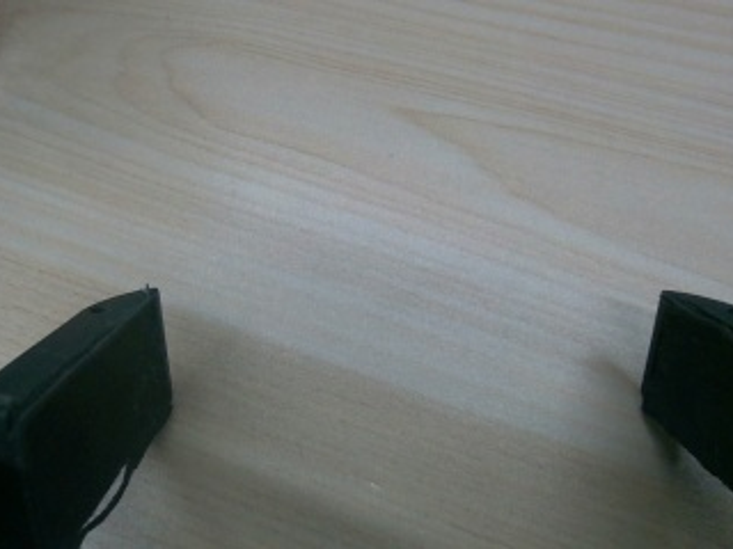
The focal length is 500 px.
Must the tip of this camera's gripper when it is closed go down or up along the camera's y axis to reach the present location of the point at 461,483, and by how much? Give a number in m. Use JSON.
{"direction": "down", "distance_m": 0.032}

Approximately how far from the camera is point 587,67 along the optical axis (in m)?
0.140

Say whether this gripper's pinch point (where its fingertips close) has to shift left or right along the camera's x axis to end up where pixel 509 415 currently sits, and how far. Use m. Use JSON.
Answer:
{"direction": "right", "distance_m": 0.020}

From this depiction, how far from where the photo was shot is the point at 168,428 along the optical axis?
0.309ft

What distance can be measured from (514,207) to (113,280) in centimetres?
9.3

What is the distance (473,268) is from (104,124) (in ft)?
0.335

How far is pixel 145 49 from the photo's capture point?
5.63 inches

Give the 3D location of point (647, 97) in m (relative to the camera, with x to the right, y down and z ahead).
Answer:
(0.076, -0.048, 0.135)

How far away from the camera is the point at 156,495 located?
8.9cm

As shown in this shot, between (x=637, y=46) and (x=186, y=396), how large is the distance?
0.500 ft

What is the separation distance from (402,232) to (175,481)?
0.225 feet

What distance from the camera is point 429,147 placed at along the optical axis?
12.6 cm

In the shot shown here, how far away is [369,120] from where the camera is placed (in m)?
0.130

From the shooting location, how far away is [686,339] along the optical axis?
0.076 metres

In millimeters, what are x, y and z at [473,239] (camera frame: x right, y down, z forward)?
(24, -8, 114)

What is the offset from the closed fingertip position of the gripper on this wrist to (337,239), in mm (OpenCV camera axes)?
(-14, -15, 1)

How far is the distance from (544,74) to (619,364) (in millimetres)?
83

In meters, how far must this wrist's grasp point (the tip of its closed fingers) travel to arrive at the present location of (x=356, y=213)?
0.023

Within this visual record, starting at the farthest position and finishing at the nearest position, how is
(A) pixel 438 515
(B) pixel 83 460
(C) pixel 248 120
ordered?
1. (C) pixel 248 120
2. (A) pixel 438 515
3. (B) pixel 83 460

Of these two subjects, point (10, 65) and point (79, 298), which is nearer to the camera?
point (79, 298)

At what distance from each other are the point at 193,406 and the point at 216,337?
1.4cm

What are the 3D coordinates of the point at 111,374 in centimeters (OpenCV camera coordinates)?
(-3.4, 1.3, 6.7)

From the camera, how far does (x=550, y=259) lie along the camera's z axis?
0.366 feet

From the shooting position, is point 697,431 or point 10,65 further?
point 10,65

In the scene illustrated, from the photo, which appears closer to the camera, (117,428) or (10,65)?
(117,428)

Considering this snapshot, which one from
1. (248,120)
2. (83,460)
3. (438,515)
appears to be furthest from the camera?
(248,120)

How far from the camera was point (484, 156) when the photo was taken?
0.125 m
